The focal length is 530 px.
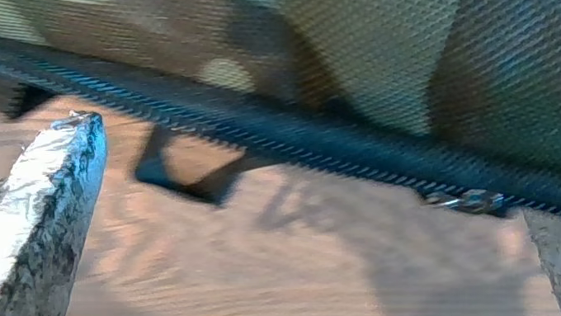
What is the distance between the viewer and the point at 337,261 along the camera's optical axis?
324 mm

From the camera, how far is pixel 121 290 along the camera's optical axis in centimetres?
40.5

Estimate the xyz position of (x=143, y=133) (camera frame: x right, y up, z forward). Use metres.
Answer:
(-0.084, 0.015, 0.322)

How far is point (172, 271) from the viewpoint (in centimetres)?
37.6

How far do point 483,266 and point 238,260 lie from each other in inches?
5.89

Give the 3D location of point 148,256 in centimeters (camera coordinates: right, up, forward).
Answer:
(-9.5, -7.0, 37.7)

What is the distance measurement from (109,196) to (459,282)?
228 mm

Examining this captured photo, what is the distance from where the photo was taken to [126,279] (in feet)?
1.304

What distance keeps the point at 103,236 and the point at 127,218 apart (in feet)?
0.106

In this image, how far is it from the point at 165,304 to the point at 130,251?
51 millimetres

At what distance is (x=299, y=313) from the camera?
35.6cm

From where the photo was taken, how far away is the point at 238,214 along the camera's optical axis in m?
0.329

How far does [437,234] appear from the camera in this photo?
0.958ft

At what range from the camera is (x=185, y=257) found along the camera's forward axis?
0.364m
